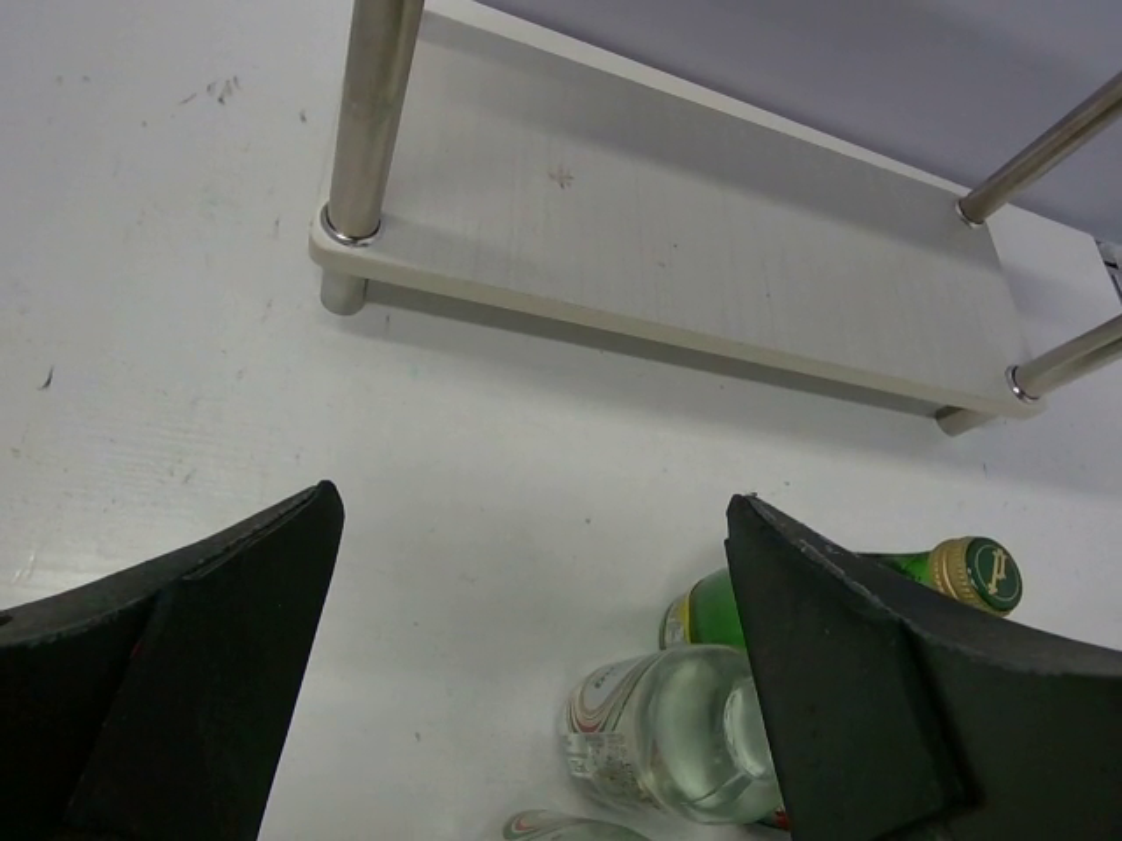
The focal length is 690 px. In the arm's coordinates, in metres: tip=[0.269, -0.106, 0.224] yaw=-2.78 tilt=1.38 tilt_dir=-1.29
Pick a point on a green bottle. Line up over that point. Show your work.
Green bottle: at (973, 572)
Where the gripper would land: (381, 652)
Offset right in the image: about 0.164 m
Offset up in the image: about 0.009 m
Image right, in the arm's axes = (cos(yaw), sin(yaw)) = (cos(-2.78), sin(-2.78)) = (-0.935, -0.354)
Image up, in the arm's axes = (-sin(yaw), cos(yaw)) = (0.354, -0.935)
Move = offset right * image right + offset up * image up = 0.164 * (-0.935, -0.354) + 0.009 * (0.354, -0.935) = (-0.150, -0.066) m
Goal = tip + move = (0.269, -0.106) + (-0.150, -0.066) = (0.119, -0.172) m
Distance to move = sqrt((-0.150)^2 + (-0.066)^2) = 0.164 m
Lined up already (within 0.02 m)? 0.164 >= 0.02, so no
